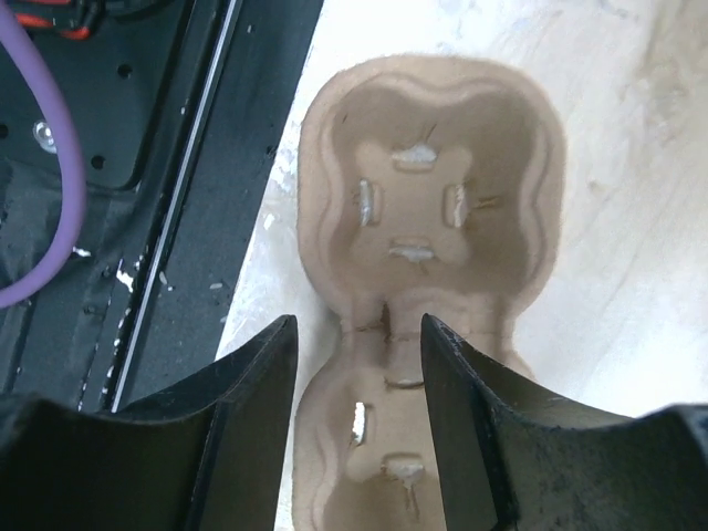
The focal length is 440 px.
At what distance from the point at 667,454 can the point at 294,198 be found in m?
0.186

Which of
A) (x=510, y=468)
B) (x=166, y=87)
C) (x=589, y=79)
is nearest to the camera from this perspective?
(x=510, y=468)

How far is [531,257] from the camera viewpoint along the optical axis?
6.84 inches

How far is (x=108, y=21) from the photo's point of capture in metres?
0.183

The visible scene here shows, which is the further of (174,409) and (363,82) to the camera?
(363,82)

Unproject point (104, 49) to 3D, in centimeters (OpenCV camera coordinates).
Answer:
(-11.0, -9.5, 18.4)

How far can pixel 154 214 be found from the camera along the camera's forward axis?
0.197m

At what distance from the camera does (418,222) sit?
208 millimetres

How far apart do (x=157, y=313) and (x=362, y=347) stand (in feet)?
0.342

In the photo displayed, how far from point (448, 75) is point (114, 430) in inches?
6.37

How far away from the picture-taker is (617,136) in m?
0.217

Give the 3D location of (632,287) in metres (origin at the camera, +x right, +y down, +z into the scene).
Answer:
(0.139, 0.008, 0.223)

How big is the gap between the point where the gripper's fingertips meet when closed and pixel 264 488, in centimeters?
6.4

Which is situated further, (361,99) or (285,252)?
(285,252)

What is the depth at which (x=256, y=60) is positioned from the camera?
0.669 ft

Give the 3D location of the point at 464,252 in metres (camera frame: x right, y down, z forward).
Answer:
(0.048, -0.009, 0.208)

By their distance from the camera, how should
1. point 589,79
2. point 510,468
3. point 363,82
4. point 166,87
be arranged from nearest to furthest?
point 510,468, point 363,82, point 166,87, point 589,79

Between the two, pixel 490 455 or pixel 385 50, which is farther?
pixel 385 50

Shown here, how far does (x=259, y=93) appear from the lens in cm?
20.5

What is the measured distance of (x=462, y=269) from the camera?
20.4 centimetres

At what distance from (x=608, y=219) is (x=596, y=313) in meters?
0.048

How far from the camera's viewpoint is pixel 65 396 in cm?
19.8

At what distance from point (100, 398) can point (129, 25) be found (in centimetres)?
16.7

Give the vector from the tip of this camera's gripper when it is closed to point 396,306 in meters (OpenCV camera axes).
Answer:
(0.015, -0.004, 0.021)

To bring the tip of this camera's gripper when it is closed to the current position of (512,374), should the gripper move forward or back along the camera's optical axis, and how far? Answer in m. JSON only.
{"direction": "back", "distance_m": 0.057}

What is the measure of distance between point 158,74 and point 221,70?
1.14 inches

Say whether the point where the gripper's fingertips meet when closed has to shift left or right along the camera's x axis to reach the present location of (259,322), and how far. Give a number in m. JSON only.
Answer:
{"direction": "left", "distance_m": 0.048}
